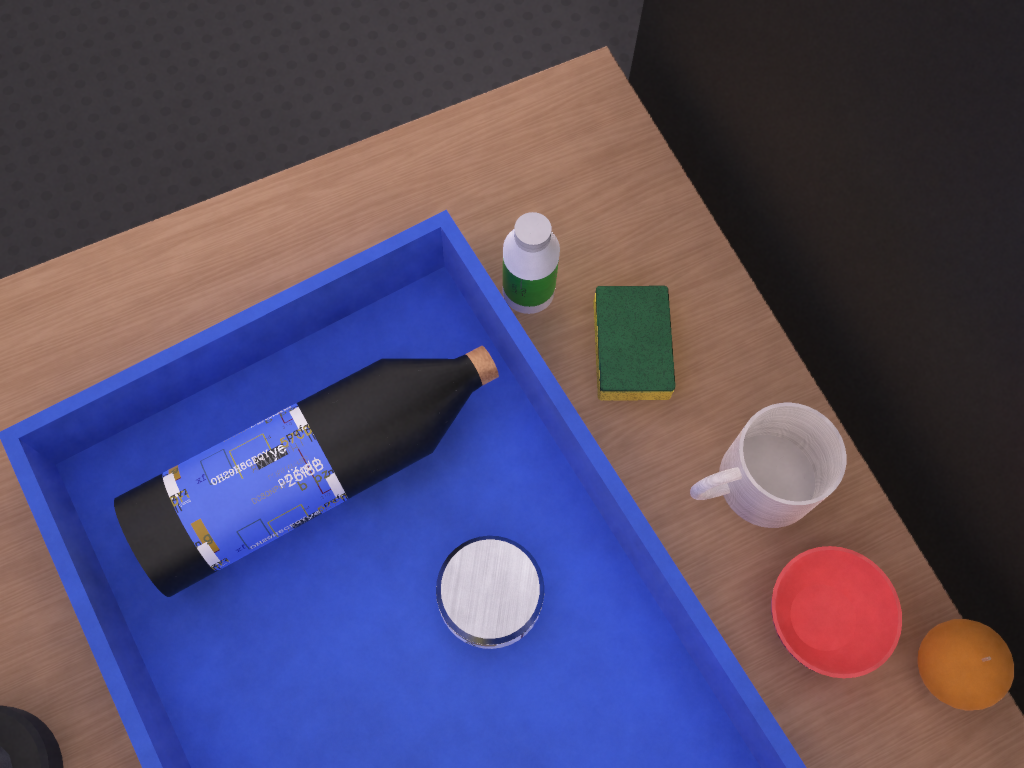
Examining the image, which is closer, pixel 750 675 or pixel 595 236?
pixel 750 675

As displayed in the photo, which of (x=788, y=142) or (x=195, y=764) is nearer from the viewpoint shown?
(x=195, y=764)

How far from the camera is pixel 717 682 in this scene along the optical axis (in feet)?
2.54

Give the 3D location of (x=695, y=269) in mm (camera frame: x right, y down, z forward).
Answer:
(169, -106, 939)

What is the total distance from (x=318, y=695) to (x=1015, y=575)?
561 millimetres

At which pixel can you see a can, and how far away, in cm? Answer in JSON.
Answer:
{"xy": [490, 591], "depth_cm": 79.2}

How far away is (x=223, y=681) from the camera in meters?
0.80

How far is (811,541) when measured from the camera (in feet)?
2.79

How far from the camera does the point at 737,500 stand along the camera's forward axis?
835mm

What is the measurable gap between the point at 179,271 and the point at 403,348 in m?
0.22

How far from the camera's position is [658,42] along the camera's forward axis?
101.7cm

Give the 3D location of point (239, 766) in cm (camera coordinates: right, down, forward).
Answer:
(-20.8, 29.2, 77.6)

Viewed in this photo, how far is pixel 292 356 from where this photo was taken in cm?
89.8

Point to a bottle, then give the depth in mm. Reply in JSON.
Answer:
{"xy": [530, 264], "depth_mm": 841}

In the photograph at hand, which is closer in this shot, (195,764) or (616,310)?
(195,764)

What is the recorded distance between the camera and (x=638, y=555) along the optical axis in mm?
803

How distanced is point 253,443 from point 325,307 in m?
0.15

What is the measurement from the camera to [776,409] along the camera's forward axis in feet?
2.67

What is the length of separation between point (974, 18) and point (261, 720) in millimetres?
695
